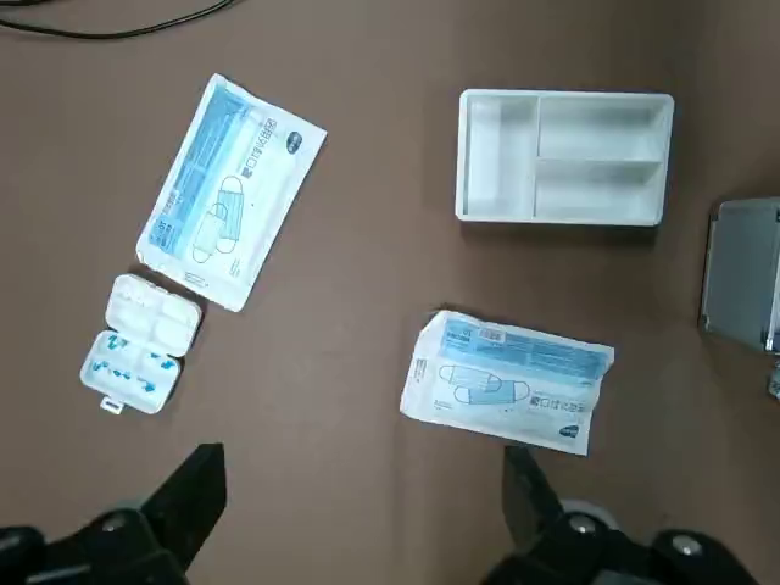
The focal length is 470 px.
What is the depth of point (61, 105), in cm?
56.2
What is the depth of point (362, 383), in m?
0.603
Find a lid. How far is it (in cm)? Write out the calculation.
Location: (159, 319)
Edges: (110, 297), (192, 336)
Apparent size = sqrt((192 - 110)^2 + (336 - 297)^2) = 91 px
Actual size: about 11.2 cm
Distance from the camera = focal length * actual size / apparent size = 470 * 11.2 / 91 = 57.8 cm
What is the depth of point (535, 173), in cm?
55.5
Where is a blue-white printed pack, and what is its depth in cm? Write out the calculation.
Location: (248, 152)
Edges: (182, 284), (270, 104)
Apparent size = sqrt((270 - 182)^2 + (284 - 104)^2) = 200 px
Actual size: about 24.1 cm
Distance from the camera = focal length * actual size / apparent size = 470 * 24.1 / 200 = 56.6 cm
